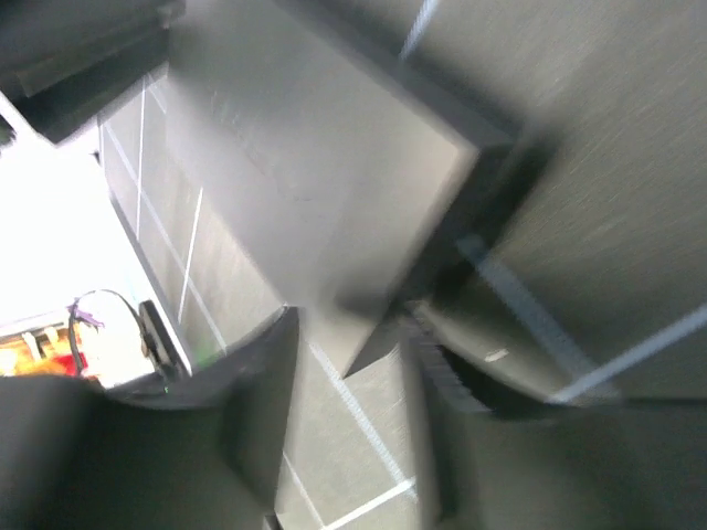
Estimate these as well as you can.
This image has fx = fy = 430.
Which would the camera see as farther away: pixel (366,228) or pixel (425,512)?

Pixel (366,228).

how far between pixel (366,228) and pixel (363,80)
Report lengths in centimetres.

~4.0 centimetres.

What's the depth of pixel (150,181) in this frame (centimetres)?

~35.6 centimetres.

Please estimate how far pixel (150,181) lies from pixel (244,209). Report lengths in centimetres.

~21.7 centimetres.

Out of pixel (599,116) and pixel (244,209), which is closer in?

Pixel (599,116).

